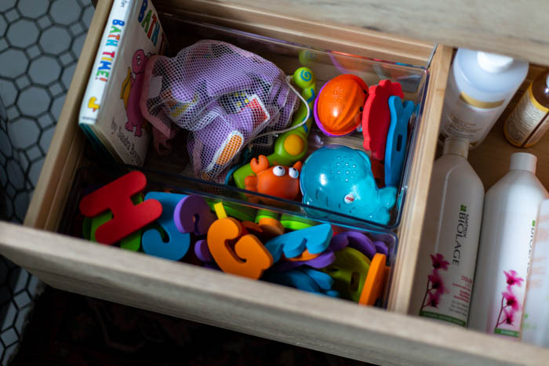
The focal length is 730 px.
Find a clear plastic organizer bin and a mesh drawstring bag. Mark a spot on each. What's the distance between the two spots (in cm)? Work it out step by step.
Clear plastic organizer bin: at (252, 212), depth ≈ 80.1 cm
Mesh drawstring bag: at (216, 101), depth ≈ 82.8 cm
Difference across the image ≈ 13.2 cm
Depth difference = 82.8 − 80.1 = 2.7 cm
Total distance = √(difference across the image² + depth difference²) = √(13.2² + 2.7²) = 13.5 cm
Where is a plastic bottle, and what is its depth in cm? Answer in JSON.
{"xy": [449, 237], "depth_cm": 79.0}
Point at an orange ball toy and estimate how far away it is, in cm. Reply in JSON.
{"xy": [340, 105], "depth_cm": 81.8}
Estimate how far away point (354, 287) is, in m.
0.795
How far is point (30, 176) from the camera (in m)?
0.992
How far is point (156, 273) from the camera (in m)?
0.644
